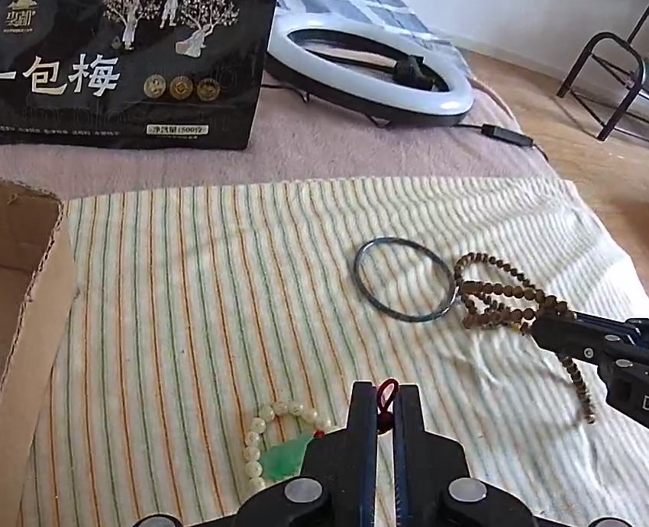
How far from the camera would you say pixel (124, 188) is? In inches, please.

11.8 in

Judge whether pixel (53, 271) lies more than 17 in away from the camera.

nope

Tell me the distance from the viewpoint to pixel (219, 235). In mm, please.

290 mm

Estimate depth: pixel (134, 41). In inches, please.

11.3 in

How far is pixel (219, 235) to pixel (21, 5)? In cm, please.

23.0 cm

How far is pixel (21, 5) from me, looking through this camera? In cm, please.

24.5 cm

